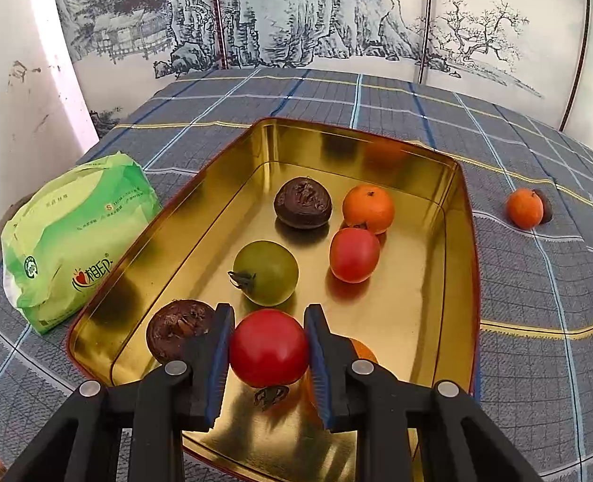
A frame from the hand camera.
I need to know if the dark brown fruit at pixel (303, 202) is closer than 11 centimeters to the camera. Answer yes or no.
no
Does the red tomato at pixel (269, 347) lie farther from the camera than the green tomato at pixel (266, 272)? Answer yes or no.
no
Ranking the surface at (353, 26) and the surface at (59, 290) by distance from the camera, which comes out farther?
the surface at (353, 26)
